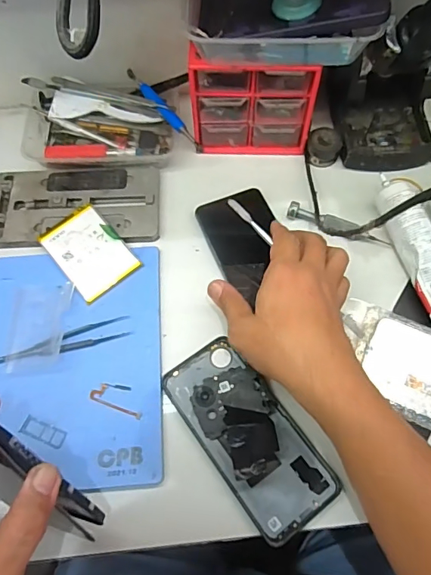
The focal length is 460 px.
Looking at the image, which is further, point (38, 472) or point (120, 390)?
point (120, 390)

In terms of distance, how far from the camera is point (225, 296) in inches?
15.68

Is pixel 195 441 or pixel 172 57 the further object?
pixel 172 57

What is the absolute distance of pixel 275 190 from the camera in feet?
1.610

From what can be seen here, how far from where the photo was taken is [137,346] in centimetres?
42.2

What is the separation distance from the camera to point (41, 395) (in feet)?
1.325

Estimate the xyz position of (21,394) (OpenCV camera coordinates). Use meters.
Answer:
(-0.169, 0.093, 0.404)

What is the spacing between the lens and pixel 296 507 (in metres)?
0.368

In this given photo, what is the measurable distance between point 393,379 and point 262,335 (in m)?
0.144

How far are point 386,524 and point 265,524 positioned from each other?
0.305ft

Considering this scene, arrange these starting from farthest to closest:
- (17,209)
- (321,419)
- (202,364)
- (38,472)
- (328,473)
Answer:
(17,209)
(202,364)
(328,473)
(321,419)
(38,472)

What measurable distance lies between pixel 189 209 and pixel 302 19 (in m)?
0.207

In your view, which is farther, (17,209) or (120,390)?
(17,209)

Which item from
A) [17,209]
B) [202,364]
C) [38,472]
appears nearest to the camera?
[38,472]

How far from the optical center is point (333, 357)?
1.065ft

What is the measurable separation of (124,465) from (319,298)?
0.208 m

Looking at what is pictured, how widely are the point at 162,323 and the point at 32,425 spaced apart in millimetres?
140

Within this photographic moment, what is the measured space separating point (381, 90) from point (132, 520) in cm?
49.7

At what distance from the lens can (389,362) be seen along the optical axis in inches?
15.95

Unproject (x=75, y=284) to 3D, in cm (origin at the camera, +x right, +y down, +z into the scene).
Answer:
(-13.3, -0.3, 44.0)

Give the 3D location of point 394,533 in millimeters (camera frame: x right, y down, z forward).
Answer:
(123, 168, 316)

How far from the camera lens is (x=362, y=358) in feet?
1.344

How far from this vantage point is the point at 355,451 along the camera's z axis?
31.1 cm
